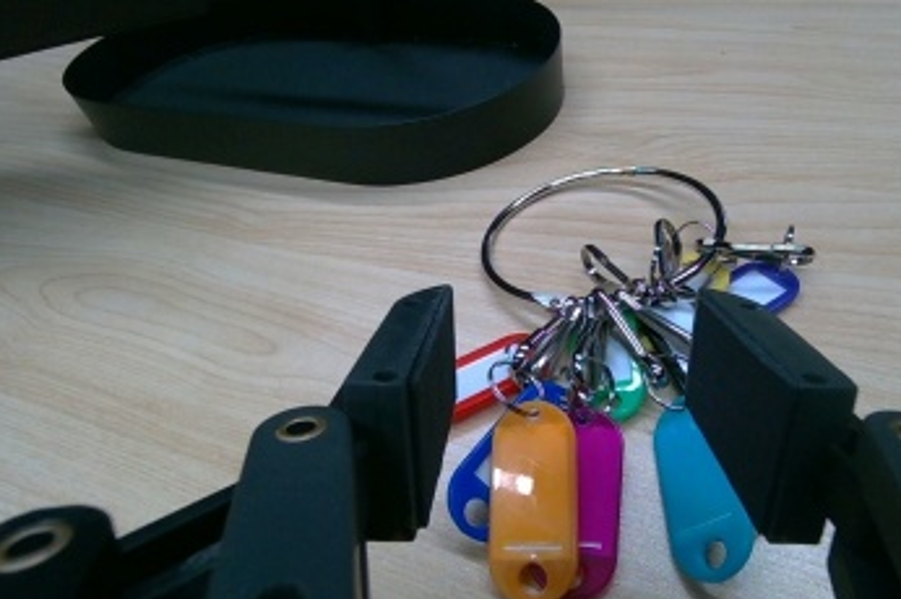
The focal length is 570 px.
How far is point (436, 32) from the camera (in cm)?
35.8
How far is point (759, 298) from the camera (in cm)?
18.4
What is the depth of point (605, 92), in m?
0.298
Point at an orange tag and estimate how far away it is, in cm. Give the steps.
Pixel: (535, 467)
Endpoints: (490, 503), (576, 503)
Span in the image = 576 − 490 = 86 px
Real span ≈ 2.1 cm
Depth = focal length × real span / span in the image = 570 × 2.1 / 86 = 13.9 cm
